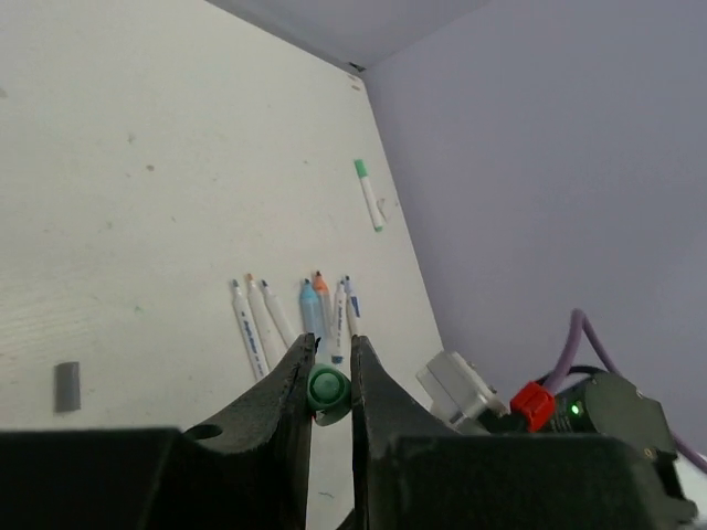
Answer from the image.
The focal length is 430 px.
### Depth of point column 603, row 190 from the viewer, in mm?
I'd estimate 713 millimeters.

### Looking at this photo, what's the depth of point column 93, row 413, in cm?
28.0 centimeters or so.

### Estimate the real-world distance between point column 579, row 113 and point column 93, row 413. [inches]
Roughly 30.6 inches in a straight line.

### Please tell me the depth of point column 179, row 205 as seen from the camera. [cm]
Roughly 38.3 centimeters from the viewpoint.

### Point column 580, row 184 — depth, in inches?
Point column 580, row 184 sits about 28.7 inches away.

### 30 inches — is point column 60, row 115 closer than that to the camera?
Yes

